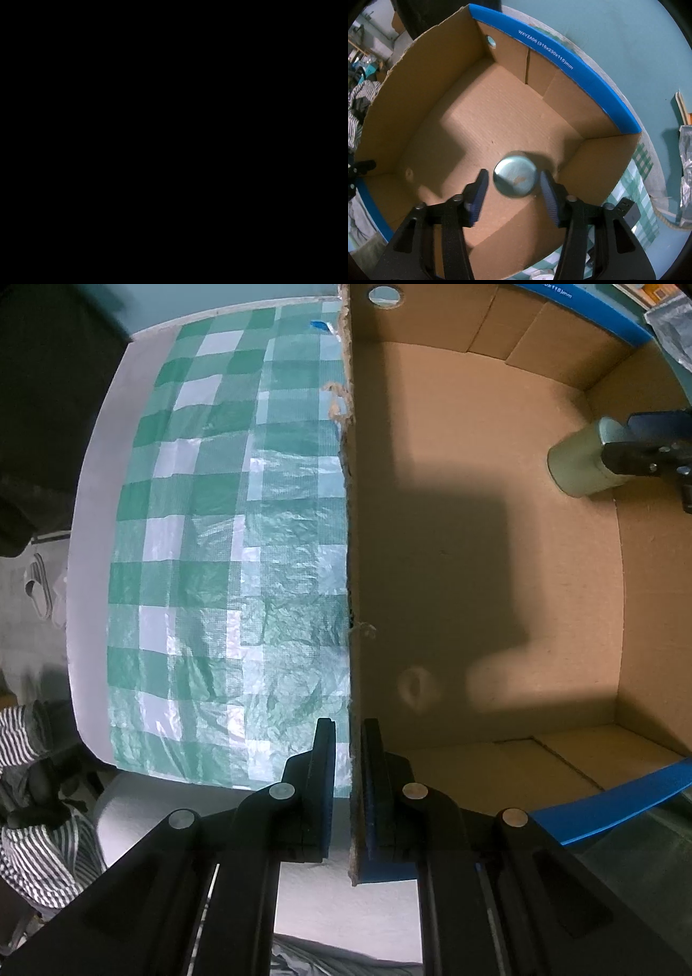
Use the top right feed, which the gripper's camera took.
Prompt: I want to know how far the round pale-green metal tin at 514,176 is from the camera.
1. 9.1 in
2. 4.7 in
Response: 2.

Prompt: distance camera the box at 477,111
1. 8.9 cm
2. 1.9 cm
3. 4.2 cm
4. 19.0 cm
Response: 4.

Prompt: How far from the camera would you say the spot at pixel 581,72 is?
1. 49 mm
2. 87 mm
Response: 2.

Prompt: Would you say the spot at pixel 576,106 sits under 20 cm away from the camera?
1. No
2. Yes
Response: 2.

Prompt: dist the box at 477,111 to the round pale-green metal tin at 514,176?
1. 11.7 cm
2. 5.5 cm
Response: 1.

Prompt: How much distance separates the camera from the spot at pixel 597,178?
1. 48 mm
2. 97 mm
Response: 2.

